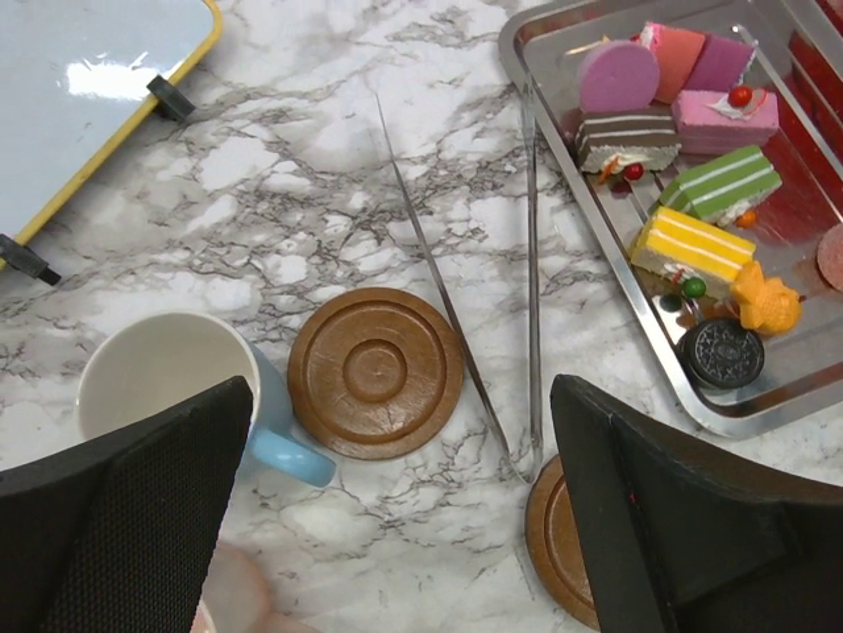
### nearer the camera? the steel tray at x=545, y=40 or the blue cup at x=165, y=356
blue cup

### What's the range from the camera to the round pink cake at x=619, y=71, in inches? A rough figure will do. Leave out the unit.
14

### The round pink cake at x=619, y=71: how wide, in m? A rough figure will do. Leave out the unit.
0.06

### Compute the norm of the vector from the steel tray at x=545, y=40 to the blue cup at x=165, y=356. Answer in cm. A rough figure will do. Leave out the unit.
36

